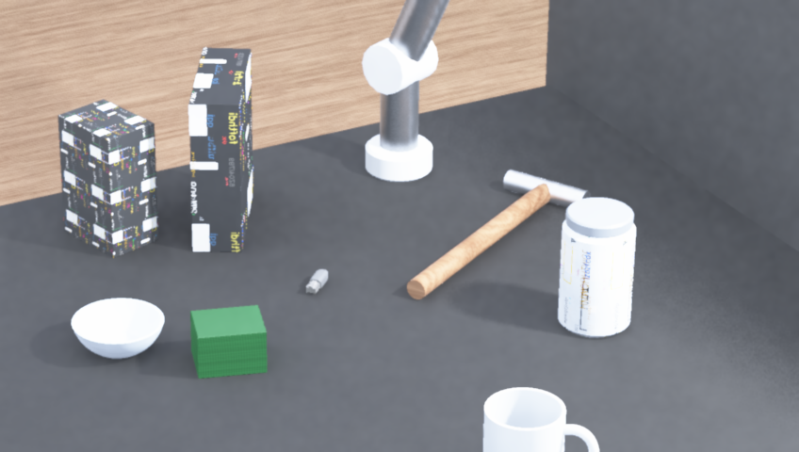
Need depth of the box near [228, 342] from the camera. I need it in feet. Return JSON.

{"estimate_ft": 8.8}

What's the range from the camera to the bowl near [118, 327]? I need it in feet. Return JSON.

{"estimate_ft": 9.1}

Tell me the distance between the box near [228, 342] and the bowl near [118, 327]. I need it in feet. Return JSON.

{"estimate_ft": 0.5}

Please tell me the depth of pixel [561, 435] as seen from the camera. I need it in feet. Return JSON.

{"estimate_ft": 8.1}

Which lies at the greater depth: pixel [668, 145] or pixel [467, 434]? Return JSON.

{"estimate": "pixel [668, 145]"}

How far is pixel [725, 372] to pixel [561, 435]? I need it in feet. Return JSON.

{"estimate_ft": 1.1}

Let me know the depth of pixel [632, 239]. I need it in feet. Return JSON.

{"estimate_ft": 9.0}

